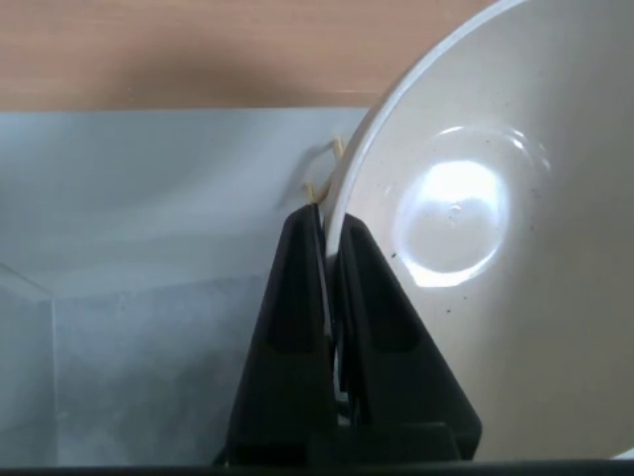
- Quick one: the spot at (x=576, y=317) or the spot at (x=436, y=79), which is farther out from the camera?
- The spot at (x=576, y=317)
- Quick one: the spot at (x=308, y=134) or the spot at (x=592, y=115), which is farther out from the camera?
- The spot at (x=308, y=134)
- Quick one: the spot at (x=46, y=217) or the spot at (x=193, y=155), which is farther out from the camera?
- The spot at (x=46, y=217)
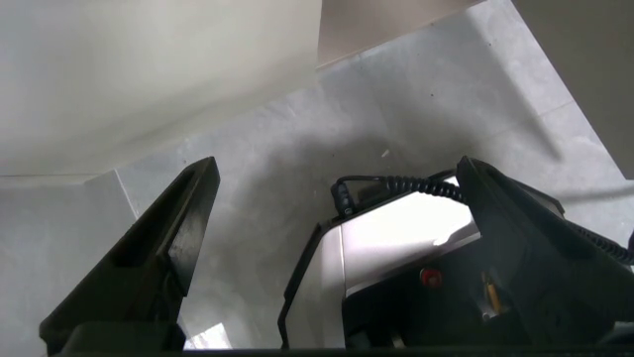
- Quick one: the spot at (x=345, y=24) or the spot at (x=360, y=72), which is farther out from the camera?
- The spot at (x=360, y=72)
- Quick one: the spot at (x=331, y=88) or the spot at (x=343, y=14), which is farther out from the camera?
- The spot at (x=331, y=88)
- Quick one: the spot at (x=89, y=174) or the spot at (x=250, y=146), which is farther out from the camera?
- The spot at (x=250, y=146)
